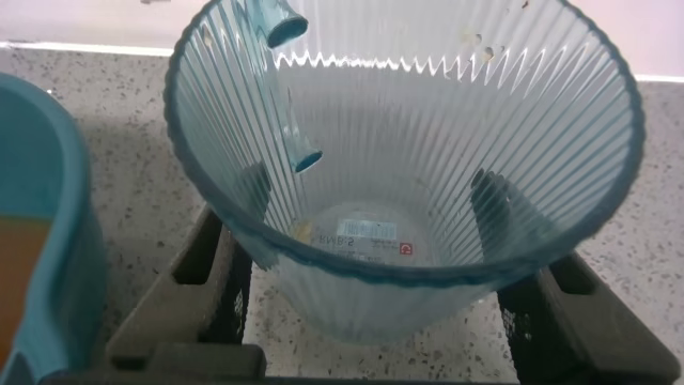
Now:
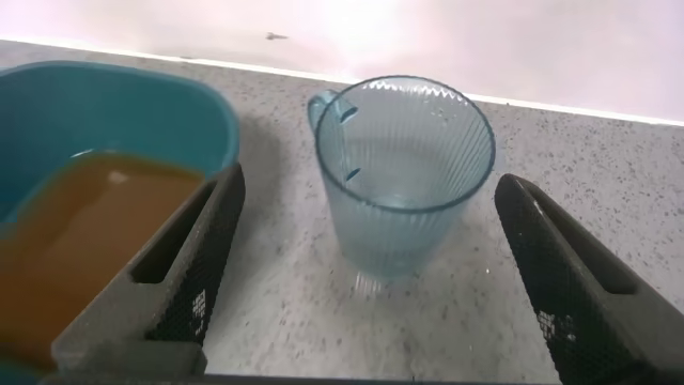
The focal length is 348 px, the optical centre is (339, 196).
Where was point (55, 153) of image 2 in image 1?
out of view
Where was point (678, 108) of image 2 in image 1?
[662, 62]
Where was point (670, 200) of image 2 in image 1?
[680, 170]
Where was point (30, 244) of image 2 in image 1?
out of view
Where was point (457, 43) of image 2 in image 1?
out of view
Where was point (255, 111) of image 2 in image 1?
[142, 113]
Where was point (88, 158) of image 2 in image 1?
out of view
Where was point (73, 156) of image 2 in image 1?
out of view
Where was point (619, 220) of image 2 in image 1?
[638, 204]
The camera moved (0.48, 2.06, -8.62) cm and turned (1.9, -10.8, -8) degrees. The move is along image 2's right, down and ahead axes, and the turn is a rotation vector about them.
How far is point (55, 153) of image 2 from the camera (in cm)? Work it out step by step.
Same point in image 1: out of view, so can't triangulate
Depth: about 27.1 cm
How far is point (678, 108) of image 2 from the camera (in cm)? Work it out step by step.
Same point in image 1: (662, 62)
Lens distortion: small
Without the rotation = (662, 62) rotated by (-1.9, 10.8, 8) degrees = (827, 106)
Parallax in x = 827 - 678 = 149 px
Pixels from centre = 827 - 339 = 488 px
Depth = (focal length * move right - pixels from centre * move ahead) / parallax = (348 * 0.48 - 488 * (-8.62)) / 149 = (167.04 - (-4206.56)) / 149 = 4373.6 / 149 = 29.4 cm
